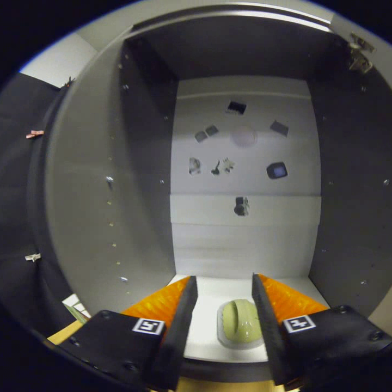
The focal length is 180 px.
| measured depth of the point at (245,177) | 35.0 cm |
| depth gap the white back panel @ (245,239) vs the cabinet @ (101,179) | 15.7 cm |
| distance camera to the point at (211,288) | 32.5 cm |
| the white back panel @ (245,239) distance from the point at (326,242) | 17.1 cm |
| estimated depth of the point at (326,242) | 26.7 cm |
| the point at (245,284) depth (from camera) | 32.9 cm |
| farther from viewpoint the point at (234,80) vs the point at (305,320) | the point at (234,80) |
| estimated depth of the point at (271,107) | 32.9 cm |
